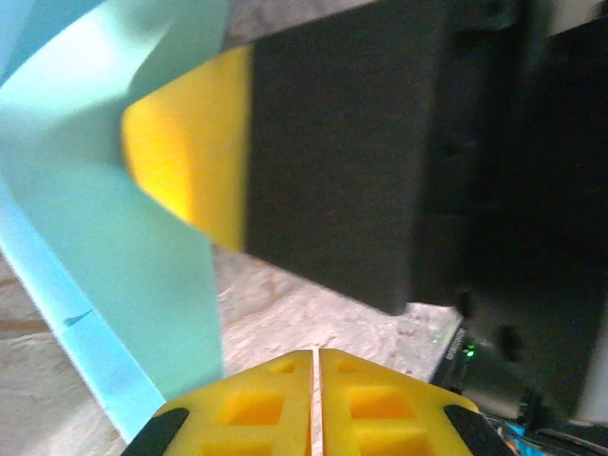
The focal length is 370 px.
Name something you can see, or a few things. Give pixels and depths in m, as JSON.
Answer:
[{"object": "paper", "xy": [95, 237], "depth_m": 0.084}]

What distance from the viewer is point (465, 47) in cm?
6.7

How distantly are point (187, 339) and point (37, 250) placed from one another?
0.048 m

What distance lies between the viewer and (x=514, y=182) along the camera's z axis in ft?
0.227

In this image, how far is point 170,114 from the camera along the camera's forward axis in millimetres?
70

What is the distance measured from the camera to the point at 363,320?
0.660 ft

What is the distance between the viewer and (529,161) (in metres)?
0.066

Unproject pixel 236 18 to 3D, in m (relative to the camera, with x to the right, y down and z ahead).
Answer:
(-0.021, -0.060, 0.105)

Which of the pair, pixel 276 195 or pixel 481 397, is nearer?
pixel 276 195

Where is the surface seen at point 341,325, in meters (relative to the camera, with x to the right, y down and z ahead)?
(0.016, 0.047, 0.182)

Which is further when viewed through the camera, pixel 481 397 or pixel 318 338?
pixel 481 397

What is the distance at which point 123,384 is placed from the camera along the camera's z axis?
0.095 metres

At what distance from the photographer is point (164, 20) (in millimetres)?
89

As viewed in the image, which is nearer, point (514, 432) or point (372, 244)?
point (372, 244)

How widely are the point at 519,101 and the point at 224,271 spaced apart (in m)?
0.089

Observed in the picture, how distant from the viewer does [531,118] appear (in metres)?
0.067

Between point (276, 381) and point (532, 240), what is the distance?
0.175 ft
